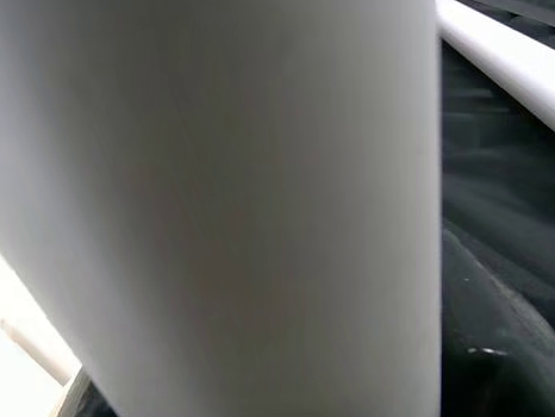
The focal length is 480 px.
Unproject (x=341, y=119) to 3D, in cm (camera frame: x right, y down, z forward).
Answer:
(0.6, -0.9, 4.8)

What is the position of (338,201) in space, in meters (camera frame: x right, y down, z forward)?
(0.006, -0.001, 0.051)

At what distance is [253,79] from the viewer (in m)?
0.043

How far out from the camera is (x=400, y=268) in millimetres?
59

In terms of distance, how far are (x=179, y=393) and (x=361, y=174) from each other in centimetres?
3.6

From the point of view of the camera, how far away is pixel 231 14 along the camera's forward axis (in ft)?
0.133

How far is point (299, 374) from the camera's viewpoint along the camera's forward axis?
60 mm

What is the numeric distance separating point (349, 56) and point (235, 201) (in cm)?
1.8

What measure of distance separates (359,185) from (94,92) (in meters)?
0.028

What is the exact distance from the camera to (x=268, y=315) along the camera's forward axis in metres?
0.055

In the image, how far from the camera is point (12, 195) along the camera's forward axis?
50mm

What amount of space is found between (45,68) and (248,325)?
0.111 feet

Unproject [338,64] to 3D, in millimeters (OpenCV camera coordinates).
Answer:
(6, -14, 46)

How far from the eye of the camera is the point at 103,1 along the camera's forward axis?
0.038m

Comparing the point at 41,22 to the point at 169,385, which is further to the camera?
the point at 169,385

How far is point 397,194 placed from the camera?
0.055m

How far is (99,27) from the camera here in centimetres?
3.9
